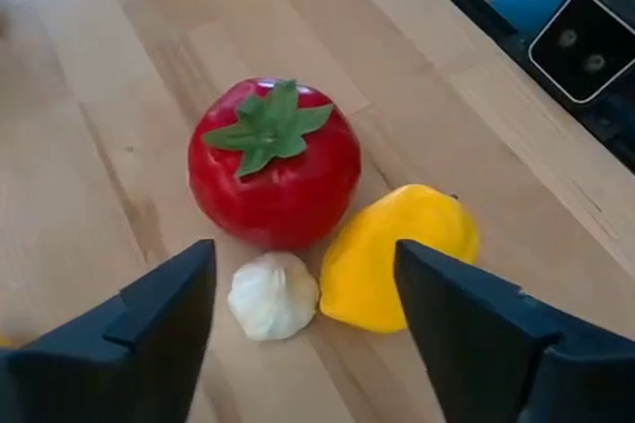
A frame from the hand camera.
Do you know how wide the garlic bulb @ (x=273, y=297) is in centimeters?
~3.3 cm
